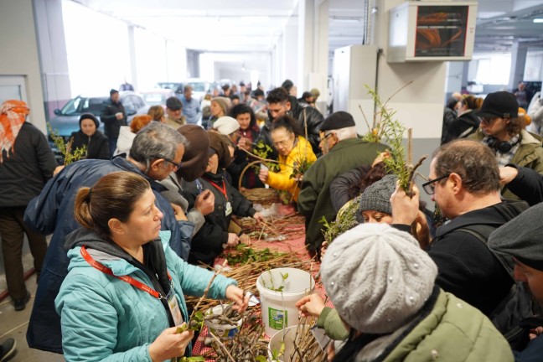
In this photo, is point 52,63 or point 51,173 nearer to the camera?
point 51,173

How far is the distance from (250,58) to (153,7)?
27.8 m

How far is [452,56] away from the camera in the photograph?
11.9 ft

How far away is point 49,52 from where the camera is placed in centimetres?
888

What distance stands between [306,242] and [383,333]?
1.69 meters

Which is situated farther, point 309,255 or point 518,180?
point 309,255

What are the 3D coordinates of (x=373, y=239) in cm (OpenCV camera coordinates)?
(22, 12, 88)

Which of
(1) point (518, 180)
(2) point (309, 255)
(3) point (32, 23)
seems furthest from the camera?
(3) point (32, 23)

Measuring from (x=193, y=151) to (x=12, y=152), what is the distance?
6.99 ft

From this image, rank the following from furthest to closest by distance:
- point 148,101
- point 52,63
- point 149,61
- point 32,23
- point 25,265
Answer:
point 149,61, point 148,101, point 52,63, point 32,23, point 25,265

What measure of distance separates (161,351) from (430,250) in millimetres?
950

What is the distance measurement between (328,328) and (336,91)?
14.3 feet

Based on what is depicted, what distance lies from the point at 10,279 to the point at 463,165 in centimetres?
379

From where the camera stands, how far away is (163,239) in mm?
1714

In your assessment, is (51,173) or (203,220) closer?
(203,220)

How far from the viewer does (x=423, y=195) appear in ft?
12.8

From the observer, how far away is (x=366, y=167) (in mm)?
2426

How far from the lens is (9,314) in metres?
3.60

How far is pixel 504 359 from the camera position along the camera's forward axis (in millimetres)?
896

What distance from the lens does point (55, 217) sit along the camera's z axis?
2070 mm

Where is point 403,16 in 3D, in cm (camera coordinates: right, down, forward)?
(115, -143, 357)

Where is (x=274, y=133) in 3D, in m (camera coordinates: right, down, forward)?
(0.02, -0.37, 3.18)

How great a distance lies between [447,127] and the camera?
6453 mm
